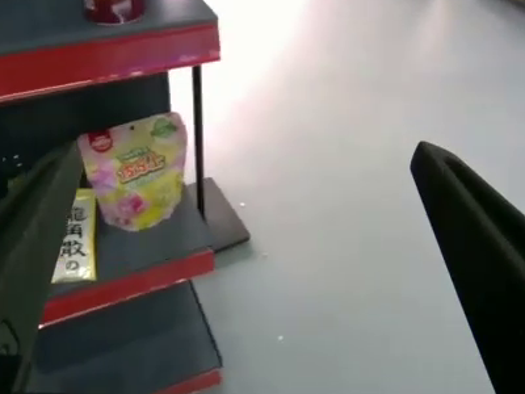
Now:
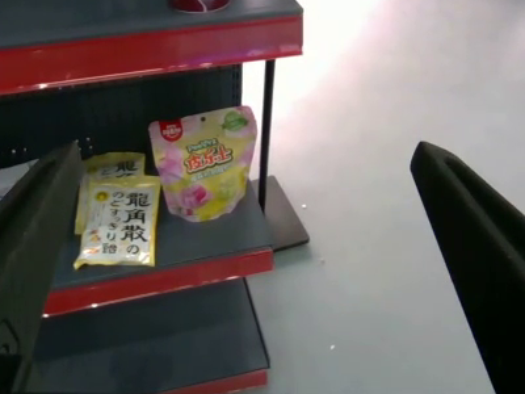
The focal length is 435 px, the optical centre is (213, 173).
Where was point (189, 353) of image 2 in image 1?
[141, 364]
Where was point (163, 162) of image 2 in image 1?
[95, 174]
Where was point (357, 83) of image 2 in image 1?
[284, 81]
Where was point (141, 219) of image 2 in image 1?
[78, 234]
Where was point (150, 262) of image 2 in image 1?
[91, 276]
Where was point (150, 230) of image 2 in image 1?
[88, 244]
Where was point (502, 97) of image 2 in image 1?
[413, 87]
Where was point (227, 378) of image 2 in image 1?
[181, 383]
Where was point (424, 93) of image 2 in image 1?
[345, 88]
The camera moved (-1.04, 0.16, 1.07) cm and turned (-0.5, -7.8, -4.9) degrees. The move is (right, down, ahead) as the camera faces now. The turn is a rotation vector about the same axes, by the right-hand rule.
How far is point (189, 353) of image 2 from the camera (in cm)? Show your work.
In image 1: (141, 364)
Lens distortion: small
Without the rotation = (141, 364) rotated by (0.5, 7.8, 4.9) degrees = (185, 352)
Disparity in x = 185 - 189 = -4 px, too small to triangulate
Depth by eye ≈ 104.7 cm
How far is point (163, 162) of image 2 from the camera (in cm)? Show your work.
In image 1: (95, 174)
Lens distortion: small
Without the rotation = (95, 174) rotated by (0.5, 7.8, 4.9) degrees = (157, 163)
Disparity in x = 157 - 163 = -6 px, too small to triangulate
Depth by eye ≈ 69.9 cm
